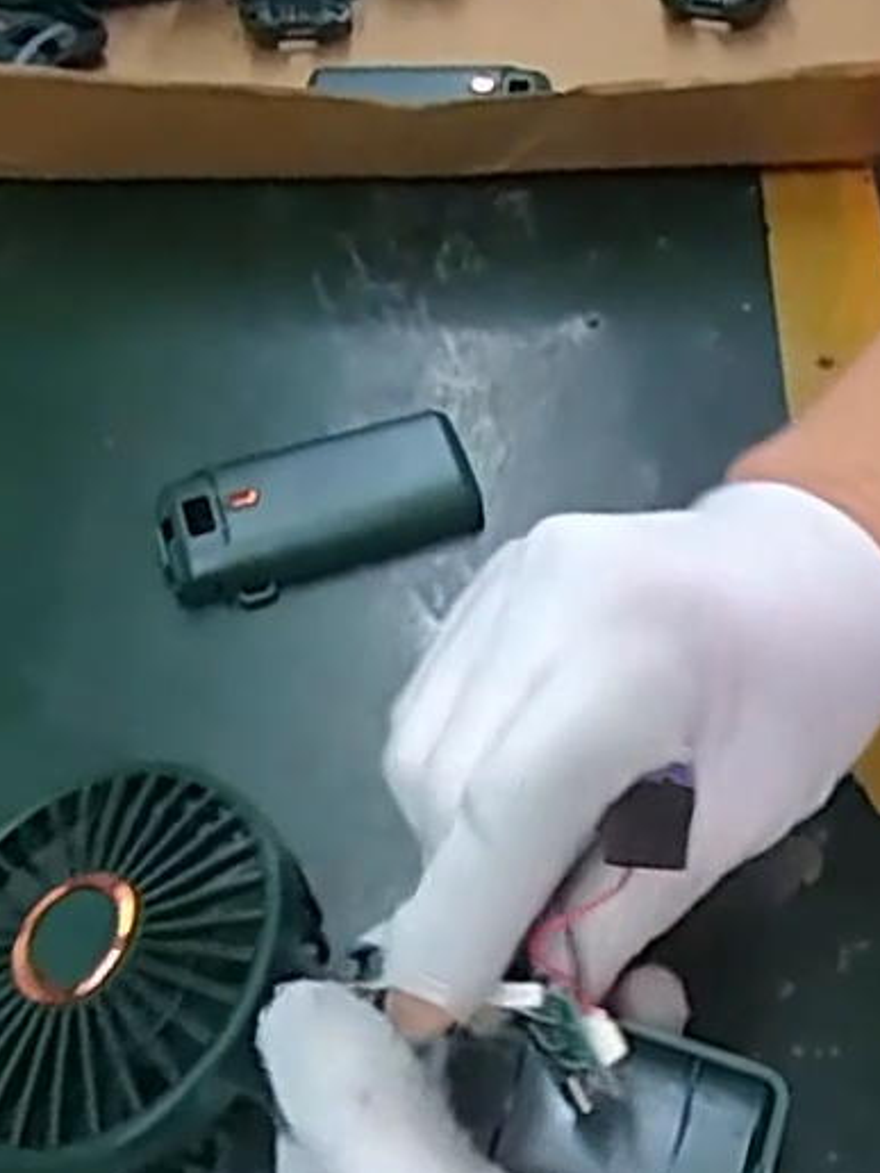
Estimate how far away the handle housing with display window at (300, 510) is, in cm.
42.9
